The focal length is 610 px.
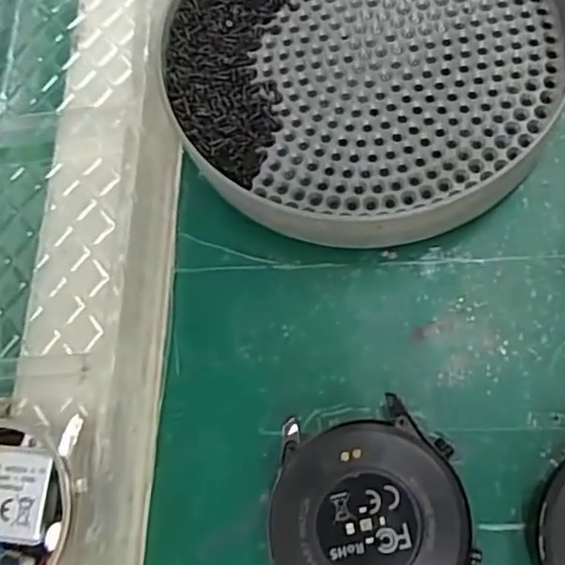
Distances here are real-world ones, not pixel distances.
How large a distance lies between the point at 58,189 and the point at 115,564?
0.347 ft

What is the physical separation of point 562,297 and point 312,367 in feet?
0.219

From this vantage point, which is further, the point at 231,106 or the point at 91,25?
the point at 91,25

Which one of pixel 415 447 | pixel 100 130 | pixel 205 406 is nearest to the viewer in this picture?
pixel 415 447

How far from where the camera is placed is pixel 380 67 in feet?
0.575

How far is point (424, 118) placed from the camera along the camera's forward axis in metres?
0.168

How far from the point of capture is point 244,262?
0.562 feet

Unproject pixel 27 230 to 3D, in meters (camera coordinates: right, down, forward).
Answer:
(-0.075, -0.015, 0.188)

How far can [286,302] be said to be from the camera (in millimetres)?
166

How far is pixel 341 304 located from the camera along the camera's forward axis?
0.162m

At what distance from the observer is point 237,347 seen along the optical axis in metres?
0.164

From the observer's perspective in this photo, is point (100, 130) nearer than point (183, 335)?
No

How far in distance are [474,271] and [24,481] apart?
0.404 feet

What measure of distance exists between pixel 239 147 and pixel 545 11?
9.7 centimetres

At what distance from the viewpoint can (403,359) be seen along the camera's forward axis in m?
0.155

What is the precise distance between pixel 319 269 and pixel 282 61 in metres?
0.064

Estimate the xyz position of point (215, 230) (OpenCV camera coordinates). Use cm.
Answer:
(-1.9, -1.5, 17.6)

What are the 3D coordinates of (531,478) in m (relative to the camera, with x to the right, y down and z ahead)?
(0.059, 0.046, 0.140)

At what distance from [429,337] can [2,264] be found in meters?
0.124

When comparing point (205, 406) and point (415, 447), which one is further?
point (205, 406)

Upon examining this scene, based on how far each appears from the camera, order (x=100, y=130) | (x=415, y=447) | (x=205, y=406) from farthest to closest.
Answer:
(x=100, y=130), (x=205, y=406), (x=415, y=447)

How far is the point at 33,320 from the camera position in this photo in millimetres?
177

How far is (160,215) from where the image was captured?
0.590 feet
